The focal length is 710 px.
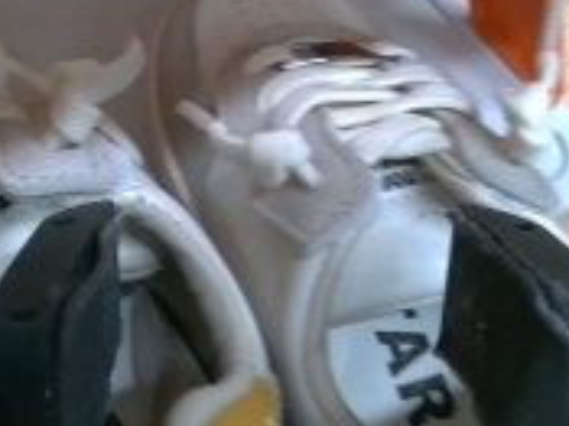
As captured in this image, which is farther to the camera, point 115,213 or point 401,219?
point 401,219

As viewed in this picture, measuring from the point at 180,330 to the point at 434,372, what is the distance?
4.3 centimetres

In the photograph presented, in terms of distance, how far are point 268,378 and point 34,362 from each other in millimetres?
50

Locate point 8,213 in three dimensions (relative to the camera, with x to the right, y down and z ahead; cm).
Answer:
(-4.0, 0.0, 9.8)

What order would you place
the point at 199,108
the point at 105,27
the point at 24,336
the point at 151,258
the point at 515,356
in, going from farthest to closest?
the point at 105,27
the point at 199,108
the point at 151,258
the point at 515,356
the point at 24,336

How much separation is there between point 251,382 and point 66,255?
0.131ft

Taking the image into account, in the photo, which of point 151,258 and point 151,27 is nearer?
point 151,258

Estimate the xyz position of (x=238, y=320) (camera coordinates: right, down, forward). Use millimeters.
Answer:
(-8, 18, 115)

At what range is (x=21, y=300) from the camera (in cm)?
7.1

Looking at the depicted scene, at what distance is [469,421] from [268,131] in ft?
0.210

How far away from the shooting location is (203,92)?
151mm

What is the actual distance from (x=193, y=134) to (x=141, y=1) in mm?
94

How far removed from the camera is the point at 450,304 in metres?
0.101

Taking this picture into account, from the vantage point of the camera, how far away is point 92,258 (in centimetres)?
8.4

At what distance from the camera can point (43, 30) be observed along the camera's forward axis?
212 mm

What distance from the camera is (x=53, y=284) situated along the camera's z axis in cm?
7.4

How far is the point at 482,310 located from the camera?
9.4 cm

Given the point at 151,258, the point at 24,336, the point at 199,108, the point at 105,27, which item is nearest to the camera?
the point at 24,336

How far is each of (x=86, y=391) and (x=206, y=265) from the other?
44 mm

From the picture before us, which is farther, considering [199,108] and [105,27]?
[105,27]

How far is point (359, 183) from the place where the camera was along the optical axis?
0.415 feet

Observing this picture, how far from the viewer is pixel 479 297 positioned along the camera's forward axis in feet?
0.311

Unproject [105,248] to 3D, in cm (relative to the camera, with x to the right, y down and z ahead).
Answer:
(-2.2, 0.4, 8.6)
